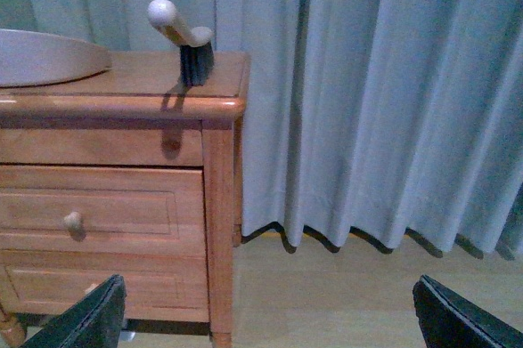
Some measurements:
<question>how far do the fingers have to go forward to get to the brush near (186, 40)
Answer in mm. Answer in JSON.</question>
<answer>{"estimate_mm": 376}</answer>
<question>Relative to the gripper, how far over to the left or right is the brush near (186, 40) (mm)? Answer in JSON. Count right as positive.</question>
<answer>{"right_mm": -68}</answer>
